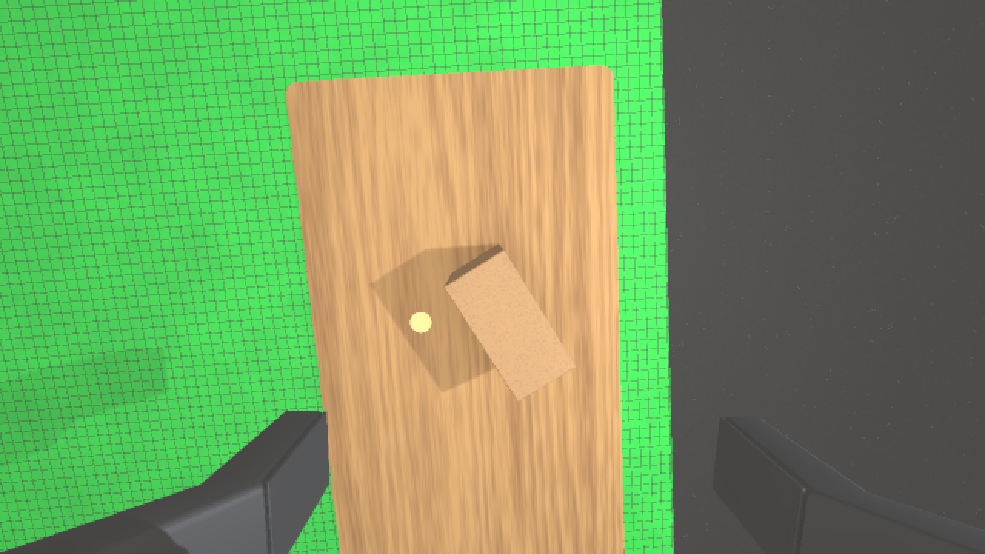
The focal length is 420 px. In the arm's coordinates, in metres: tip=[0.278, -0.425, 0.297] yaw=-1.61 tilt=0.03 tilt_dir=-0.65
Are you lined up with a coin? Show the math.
Coin: at (420, 322)
Spot straight below the gripper: (495, 298)
Error right in the image ≈ -0.068 m
Error up in the image ≈ -0.042 m
Image right, in the arm's axes = (cos(yaw), sin(yaw)) = (cos(-1.61), sin(-1.61)) = (-0.039, -0.999)
Image up, in the arm's axes = (-sin(yaw), cos(yaw)) = (0.999, -0.039)
Move = error right × image right + error up × image up = -0.068 × (-0.039, -0.999) + (-0.042) × (0.999, -0.039) = (-0.039, 0.070) m
New position = tip + move = (0.278, -0.425) + (-0.039, 0.070) = (0.239, -0.355) m
Length of the move = √((-0.039)² + 0.070²) = 0.080 m
Lined up (within 0.02 m)? 0.080 ≥ 0.02, so no
